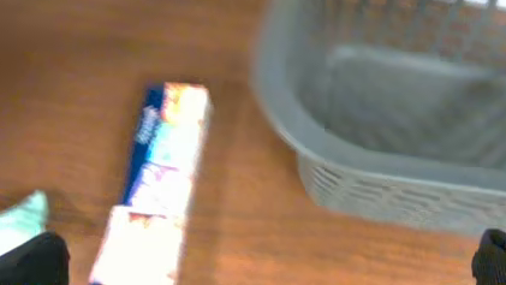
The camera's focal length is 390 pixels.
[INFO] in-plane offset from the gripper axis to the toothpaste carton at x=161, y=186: 13 centimetres to the left / 18 centimetres down
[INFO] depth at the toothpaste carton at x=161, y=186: 41 centimetres
